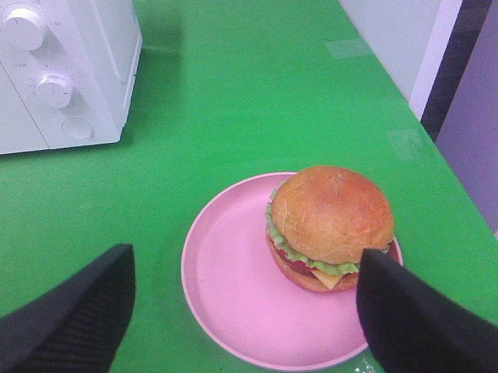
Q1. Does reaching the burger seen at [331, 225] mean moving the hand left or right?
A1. right

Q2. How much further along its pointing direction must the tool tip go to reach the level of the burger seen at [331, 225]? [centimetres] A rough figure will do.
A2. 17

